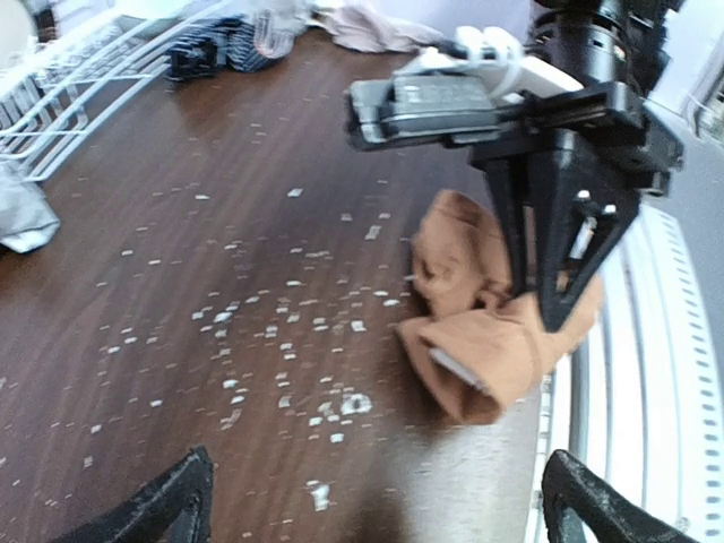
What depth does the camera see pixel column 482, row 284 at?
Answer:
202 mm.
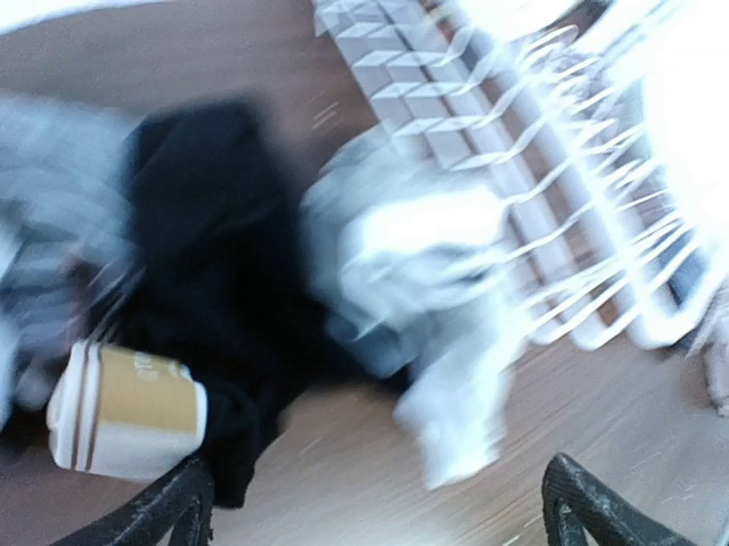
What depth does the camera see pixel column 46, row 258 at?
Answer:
98 mm.
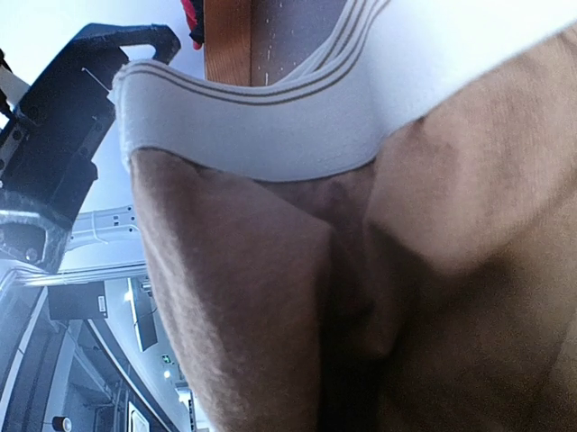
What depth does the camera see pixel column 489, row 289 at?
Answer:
50 mm.
